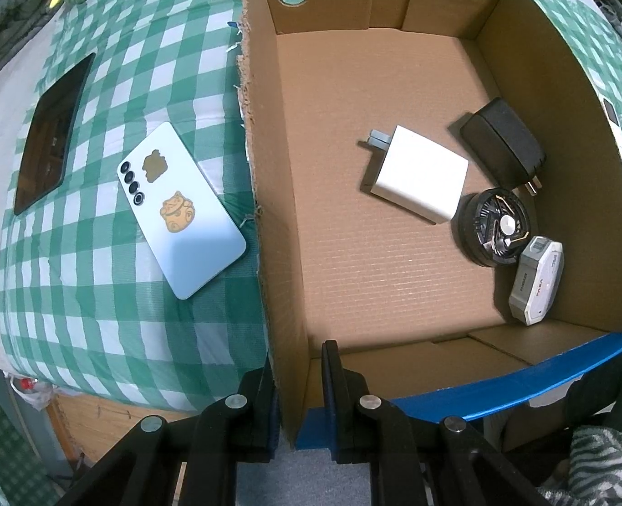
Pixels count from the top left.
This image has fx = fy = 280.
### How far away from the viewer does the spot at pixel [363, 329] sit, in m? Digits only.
0.193

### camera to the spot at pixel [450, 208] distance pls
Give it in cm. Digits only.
17.1

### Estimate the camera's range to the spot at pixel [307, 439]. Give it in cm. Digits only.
8.5

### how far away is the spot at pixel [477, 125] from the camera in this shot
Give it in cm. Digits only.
17.4

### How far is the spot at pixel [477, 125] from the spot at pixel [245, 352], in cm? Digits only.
25.3

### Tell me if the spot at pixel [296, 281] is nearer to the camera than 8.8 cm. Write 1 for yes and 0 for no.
0

